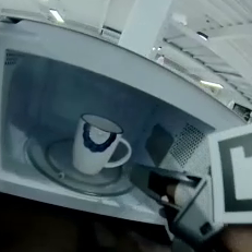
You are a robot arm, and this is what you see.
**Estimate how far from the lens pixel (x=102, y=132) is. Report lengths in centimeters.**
24 cm

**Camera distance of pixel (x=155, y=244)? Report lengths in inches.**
9 in

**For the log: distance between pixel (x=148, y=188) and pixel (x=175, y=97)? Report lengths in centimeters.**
11 cm

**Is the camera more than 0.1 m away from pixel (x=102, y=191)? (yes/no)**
yes

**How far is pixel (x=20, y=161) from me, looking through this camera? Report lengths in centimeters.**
23 cm

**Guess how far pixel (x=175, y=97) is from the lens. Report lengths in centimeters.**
19 cm

